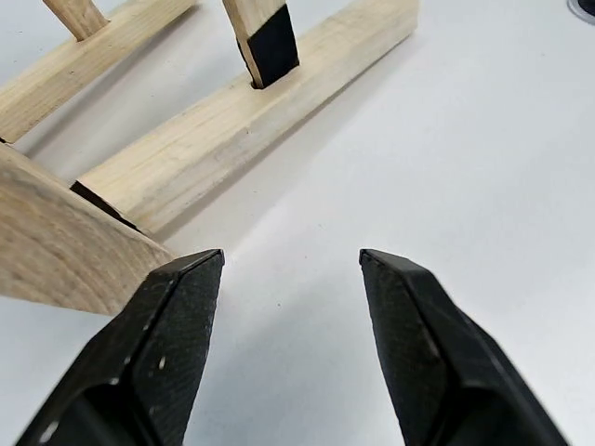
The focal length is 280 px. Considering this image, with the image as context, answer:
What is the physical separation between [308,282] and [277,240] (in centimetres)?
2.6

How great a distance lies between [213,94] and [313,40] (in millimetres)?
64

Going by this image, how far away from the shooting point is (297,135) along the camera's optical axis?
16.4 centimetres

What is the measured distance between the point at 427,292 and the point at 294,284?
6.8cm

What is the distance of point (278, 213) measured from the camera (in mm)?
143

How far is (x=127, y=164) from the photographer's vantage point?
131 millimetres

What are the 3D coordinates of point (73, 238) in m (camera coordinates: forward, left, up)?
(0.083, 0.065, 0.001)

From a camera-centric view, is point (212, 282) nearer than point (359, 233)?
Yes

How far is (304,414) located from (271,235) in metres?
0.076

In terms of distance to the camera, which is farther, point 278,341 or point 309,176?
point 309,176

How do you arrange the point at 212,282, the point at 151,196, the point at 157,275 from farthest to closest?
the point at 151,196
the point at 212,282
the point at 157,275

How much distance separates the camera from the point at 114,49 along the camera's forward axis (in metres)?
0.201

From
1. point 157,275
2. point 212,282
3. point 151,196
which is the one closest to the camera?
point 157,275

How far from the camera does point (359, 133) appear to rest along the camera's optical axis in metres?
0.157

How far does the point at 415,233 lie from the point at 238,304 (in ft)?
0.279

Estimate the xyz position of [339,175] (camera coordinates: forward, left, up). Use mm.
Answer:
(147, -24, 35)

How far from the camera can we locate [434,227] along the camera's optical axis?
126 millimetres

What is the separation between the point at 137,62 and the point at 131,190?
17.2cm

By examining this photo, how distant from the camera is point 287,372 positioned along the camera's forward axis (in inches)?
4.38

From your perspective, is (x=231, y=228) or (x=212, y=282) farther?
(x=231, y=228)

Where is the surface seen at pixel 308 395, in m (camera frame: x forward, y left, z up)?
(0.106, -0.005, -0.058)

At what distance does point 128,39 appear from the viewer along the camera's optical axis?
0.668 feet

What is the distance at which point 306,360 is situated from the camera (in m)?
0.112
